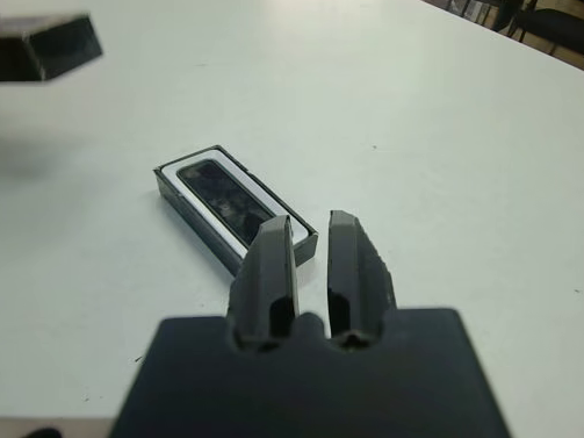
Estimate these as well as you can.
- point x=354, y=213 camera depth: 245 mm.
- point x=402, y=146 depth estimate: 307 mm.
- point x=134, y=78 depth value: 354 mm.
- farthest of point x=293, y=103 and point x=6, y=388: Point x=293, y=103.
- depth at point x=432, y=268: 214 mm.
